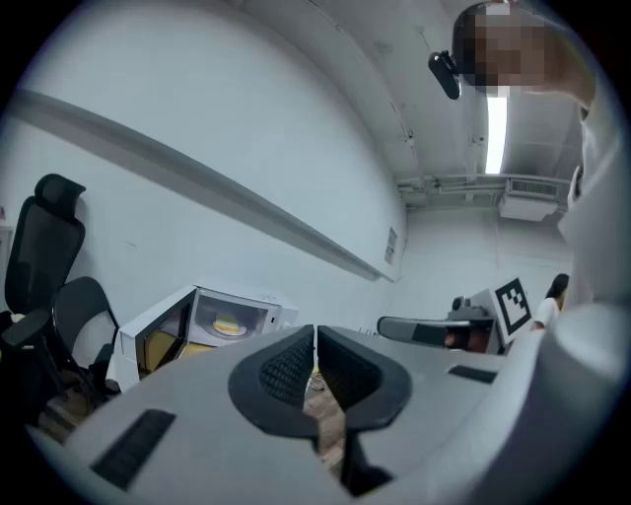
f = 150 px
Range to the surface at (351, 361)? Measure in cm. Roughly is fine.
About 7 centimetres from the camera.
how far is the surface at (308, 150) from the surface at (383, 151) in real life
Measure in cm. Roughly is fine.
Approximately 166 centimetres.
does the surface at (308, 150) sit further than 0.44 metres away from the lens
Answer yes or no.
Yes.
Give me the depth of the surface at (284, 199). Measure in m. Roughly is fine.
It's roughly 0.93 metres from the lens.
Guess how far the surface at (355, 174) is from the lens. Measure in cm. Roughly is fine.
The camera is 149 centimetres from the surface at (355, 174).
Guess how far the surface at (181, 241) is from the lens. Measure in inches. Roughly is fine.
I'd estimate 26 inches.
